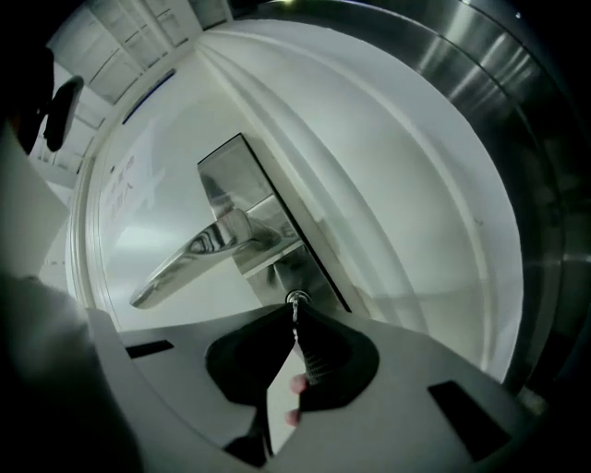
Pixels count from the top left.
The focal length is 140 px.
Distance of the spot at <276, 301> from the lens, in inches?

about 4.8 in

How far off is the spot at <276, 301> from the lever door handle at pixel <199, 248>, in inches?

about 3.3 in

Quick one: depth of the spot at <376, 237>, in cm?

about 9.6 cm

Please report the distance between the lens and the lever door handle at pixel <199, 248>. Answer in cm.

about 6.8 cm

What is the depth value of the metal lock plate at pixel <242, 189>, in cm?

about 13.4 cm

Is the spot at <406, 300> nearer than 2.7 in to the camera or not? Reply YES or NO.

NO

